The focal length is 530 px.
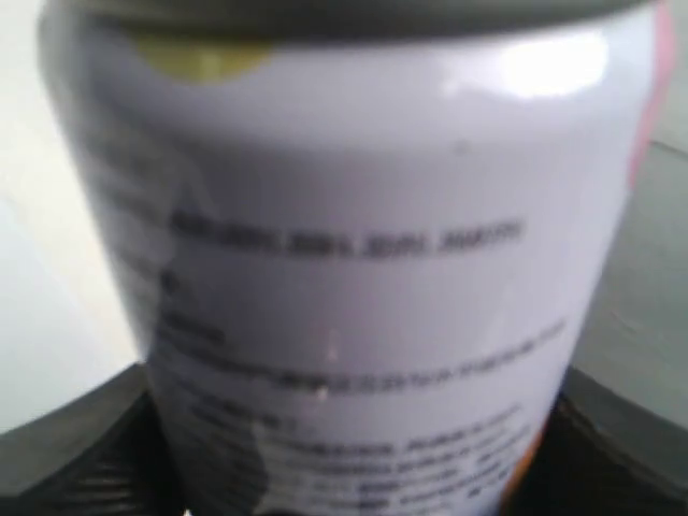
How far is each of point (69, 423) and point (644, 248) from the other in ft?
2.24

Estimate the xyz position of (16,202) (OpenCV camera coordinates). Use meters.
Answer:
(-0.195, -0.020, 0.320)

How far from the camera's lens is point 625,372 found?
2.389ft

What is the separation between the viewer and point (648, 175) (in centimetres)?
59.3

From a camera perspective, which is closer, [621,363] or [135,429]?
[135,429]

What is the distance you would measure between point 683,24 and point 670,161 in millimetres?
142

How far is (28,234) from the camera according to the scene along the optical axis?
0.31 meters

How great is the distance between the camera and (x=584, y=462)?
7.8 cm

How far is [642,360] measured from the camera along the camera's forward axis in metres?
0.70

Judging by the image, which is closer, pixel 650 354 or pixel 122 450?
pixel 122 450

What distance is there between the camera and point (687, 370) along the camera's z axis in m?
0.67

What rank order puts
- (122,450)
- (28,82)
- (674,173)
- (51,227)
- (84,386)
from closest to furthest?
1. (122,450)
2. (84,386)
3. (51,227)
4. (28,82)
5. (674,173)

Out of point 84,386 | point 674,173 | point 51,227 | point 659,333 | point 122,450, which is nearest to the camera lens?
point 122,450

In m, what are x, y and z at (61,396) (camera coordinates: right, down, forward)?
(-0.144, 0.082, 0.274)

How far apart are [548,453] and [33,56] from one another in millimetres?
428

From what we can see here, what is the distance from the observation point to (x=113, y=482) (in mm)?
76

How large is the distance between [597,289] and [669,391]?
0.533 ft

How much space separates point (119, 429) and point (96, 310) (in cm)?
25.3

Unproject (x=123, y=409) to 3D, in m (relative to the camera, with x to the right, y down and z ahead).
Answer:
(-0.034, 0.026, 0.082)

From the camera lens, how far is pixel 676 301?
638 mm

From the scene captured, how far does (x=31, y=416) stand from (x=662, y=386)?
2.388 feet

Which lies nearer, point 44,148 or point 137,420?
point 137,420

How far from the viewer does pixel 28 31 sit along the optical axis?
397 mm
